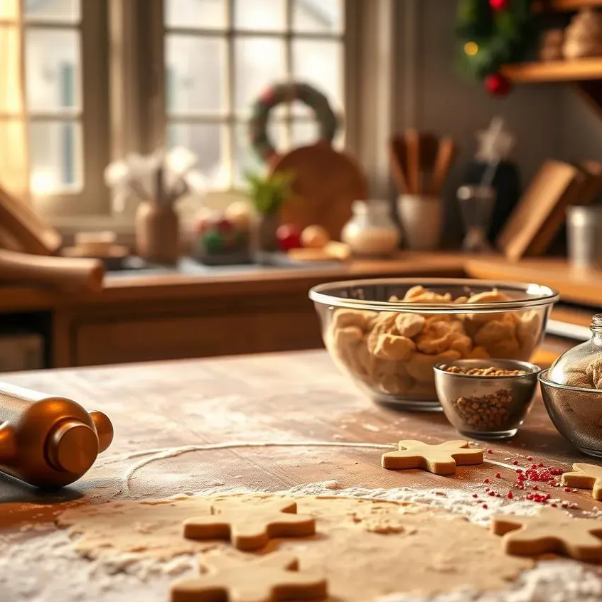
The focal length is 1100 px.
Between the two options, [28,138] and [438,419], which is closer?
[438,419]

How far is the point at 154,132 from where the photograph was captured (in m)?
3.53

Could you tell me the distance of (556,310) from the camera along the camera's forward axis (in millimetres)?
2859

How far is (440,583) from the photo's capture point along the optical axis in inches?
30.4

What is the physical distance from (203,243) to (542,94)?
147 centimetres

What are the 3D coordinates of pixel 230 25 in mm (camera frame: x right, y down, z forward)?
(-232, -908, 3648)

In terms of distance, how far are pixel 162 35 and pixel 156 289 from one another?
44.8 inches

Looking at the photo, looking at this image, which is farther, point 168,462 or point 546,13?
point 546,13

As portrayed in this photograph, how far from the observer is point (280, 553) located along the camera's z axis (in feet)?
2.66

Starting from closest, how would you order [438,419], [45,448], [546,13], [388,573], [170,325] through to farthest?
[388,573] < [45,448] < [438,419] < [170,325] < [546,13]

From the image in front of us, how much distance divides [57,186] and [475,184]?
4.54ft

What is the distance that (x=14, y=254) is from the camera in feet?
8.80

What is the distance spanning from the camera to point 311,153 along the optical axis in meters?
3.59

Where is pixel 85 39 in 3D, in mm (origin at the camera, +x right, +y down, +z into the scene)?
(-678, -823, 3479)

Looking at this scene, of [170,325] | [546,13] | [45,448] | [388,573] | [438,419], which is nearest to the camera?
[388,573]

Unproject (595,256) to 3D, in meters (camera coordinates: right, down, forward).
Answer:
(0.79, -0.12, 2.96)

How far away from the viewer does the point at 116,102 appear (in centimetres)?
351

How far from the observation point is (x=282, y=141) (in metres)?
3.81

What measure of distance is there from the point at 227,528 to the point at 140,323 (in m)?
1.91

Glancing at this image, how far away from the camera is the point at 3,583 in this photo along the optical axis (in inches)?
30.7

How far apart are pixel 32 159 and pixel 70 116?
184 millimetres

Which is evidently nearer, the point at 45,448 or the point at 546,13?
the point at 45,448

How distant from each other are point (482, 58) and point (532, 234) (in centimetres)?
66
